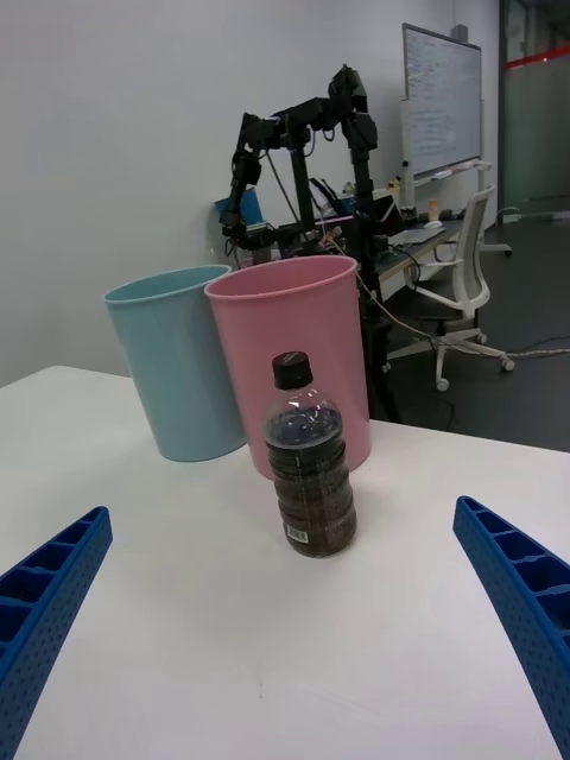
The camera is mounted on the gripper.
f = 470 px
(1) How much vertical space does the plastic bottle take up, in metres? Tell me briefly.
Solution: It stands 0.180 metres high.
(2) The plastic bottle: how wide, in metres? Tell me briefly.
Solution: The plastic bottle: about 0.064 metres.
